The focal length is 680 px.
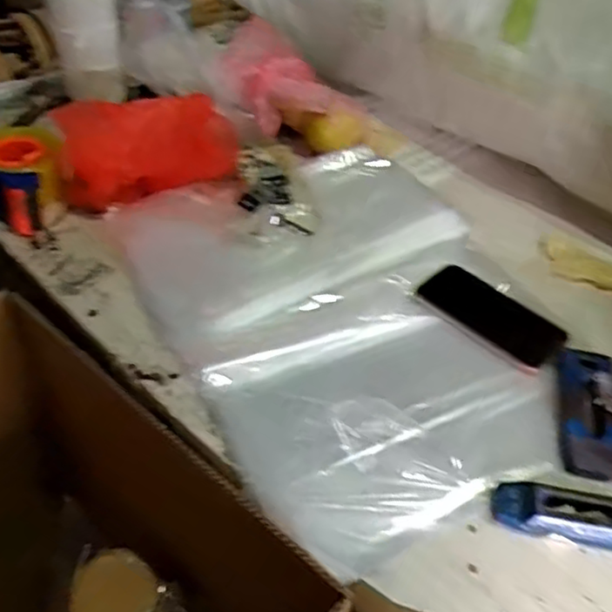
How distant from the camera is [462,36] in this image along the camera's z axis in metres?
0.90

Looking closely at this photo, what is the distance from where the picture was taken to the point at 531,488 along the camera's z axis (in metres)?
0.60

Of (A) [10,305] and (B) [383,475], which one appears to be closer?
(B) [383,475]

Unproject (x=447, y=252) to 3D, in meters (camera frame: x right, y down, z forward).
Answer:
(0.177, -0.066, 0.848)

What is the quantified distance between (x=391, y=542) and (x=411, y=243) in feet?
1.26

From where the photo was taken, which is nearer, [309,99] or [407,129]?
[309,99]

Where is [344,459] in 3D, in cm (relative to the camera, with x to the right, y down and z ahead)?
(3.4, 13.9, 61.7)

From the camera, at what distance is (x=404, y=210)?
864mm

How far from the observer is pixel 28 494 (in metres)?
0.98

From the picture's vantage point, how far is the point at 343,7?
1.03 metres

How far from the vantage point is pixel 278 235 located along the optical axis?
0.81 metres

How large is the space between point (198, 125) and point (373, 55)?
347mm

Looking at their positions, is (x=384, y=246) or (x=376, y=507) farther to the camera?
(x=384, y=246)

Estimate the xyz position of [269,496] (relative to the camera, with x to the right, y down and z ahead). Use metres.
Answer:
(-0.033, 0.171, 0.609)

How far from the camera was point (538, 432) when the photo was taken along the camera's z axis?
26.15 inches

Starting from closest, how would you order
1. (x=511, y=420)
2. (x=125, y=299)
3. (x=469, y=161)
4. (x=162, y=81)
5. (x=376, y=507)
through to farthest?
(x=376, y=507)
(x=511, y=420)
(x=125, y=299)
(x=162, y=81)
(x=469, y=161)

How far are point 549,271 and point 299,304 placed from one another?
315 mm

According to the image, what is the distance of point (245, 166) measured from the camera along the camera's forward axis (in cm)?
86.2

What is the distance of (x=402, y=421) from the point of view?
65.1cm

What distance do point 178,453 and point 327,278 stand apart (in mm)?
277

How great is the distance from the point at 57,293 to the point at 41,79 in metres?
0.49

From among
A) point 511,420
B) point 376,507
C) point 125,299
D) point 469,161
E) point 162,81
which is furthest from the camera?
point 469,161

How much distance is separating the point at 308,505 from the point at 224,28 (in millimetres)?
957
